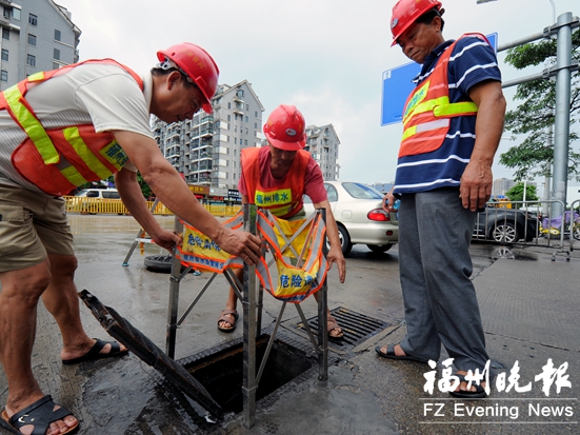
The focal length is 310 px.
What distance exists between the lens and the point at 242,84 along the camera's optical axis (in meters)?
59.2

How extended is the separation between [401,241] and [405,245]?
0.13 feet

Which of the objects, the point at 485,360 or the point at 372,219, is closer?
the point at 485,360

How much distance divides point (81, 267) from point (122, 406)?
3.46 metres

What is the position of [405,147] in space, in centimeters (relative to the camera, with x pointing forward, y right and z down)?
(195, 72, -43)

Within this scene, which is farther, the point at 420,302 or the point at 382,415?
the point at 420,302

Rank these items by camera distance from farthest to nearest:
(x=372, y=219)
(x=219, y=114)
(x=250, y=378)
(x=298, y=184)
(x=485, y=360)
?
(x=219, y=114) > (x=372, y=219) > (x=298, y=184) > (x=485, y=360) > (x=250, y=378)

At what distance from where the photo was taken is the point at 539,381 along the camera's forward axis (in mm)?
1799

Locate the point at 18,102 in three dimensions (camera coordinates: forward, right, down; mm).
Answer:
(1380, -1198, -506)

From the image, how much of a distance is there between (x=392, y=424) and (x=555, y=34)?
13.3 m

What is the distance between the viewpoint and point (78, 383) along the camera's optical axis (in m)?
1.70

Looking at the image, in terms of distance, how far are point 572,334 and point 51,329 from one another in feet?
12.9

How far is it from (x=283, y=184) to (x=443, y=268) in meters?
1.29

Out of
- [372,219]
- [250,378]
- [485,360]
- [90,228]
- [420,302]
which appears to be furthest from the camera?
[90,228]

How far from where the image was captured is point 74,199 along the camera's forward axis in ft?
64.4

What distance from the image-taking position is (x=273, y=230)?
5.23 ft

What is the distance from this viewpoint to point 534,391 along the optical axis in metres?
1.71

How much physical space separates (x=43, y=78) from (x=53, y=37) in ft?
169

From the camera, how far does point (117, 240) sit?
7.36 m

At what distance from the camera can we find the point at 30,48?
3688cm

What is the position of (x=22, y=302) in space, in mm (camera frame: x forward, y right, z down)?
(1412, -1207, 385)

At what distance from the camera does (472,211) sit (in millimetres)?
1698

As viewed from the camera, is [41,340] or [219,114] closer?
[41,340]
